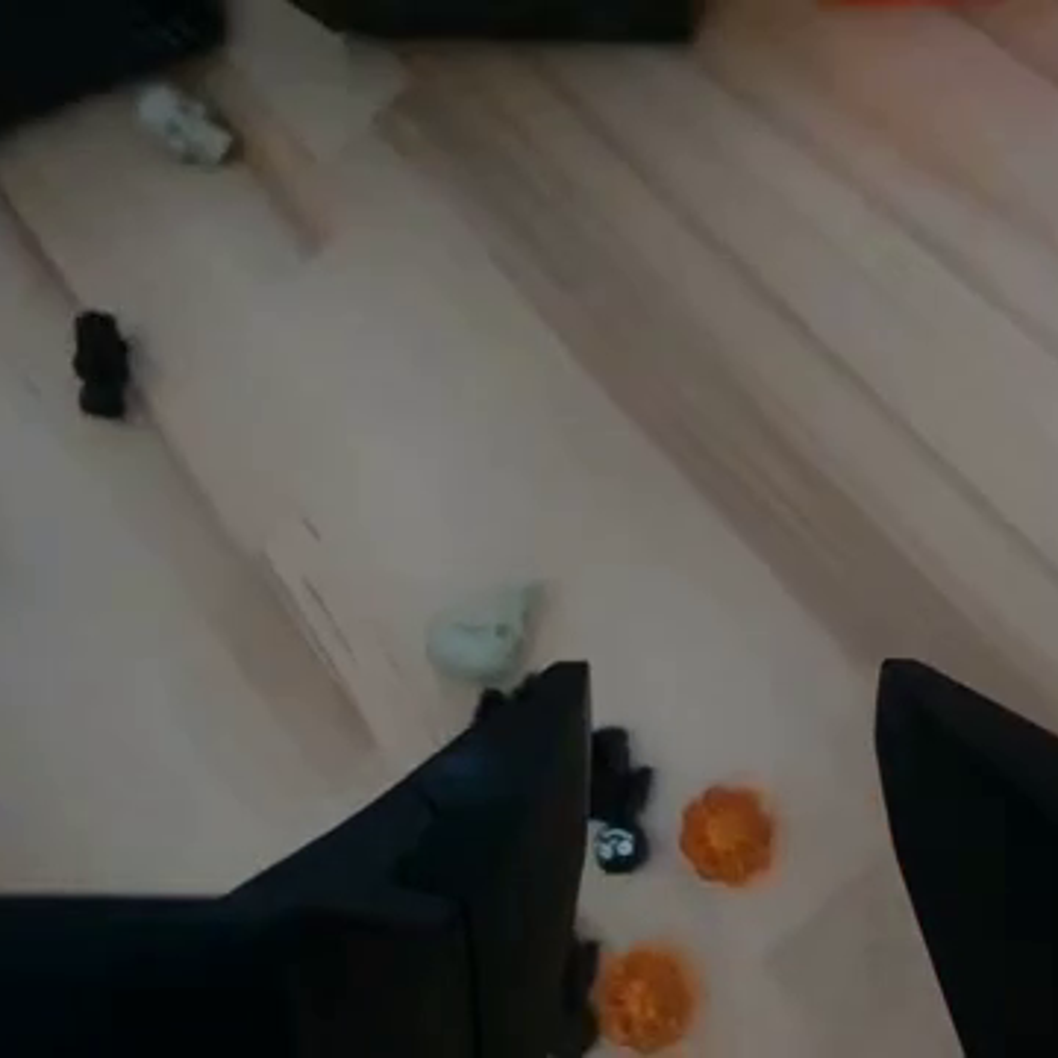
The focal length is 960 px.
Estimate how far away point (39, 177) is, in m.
0.34
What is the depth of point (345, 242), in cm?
30.3
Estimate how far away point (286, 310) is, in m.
0.30
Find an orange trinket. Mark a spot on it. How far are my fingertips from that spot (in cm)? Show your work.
Where the fingertips would meet: pixel (731, 700), depth ≈ 10.9 cm
Orange trinket: pixel (724, 839), depth ≈ 22.8 cm
Ahead = object depth - fingertip depth = 22.8 - 10.9 = 11.9 cm
Right of the fingertips ≈ 1.0 cm
Down from the fingertips ≈ 5.4 cm
Distance = √(ahead² + right² + down²) = √(11.9² + 1.0² + 5.4²) = 13.1 cm
